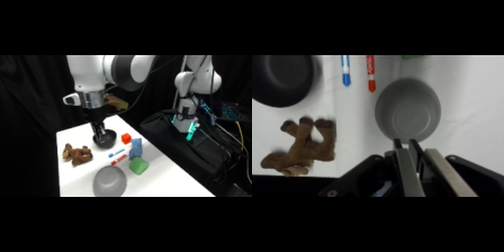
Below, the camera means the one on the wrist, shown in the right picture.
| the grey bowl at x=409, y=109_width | 15.8 cm |
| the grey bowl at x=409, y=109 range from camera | 31.3 cm |
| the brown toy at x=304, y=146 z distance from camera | 36.4 cm |
